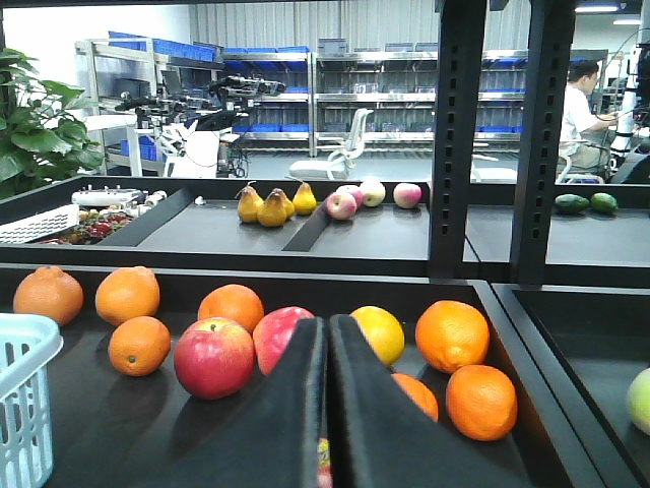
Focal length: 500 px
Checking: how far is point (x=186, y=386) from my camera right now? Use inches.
Maybe 22.9 inches.
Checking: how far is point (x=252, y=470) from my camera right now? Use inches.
Maybe 2.4 inches.
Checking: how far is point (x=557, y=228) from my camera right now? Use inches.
Maybe 50.7 inches.
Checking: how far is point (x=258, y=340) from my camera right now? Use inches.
Maybe 23.8 inches.
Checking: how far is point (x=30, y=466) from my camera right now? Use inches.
Maybe 17.2 inches.
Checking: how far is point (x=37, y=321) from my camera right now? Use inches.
Maybe 18.3 inches.
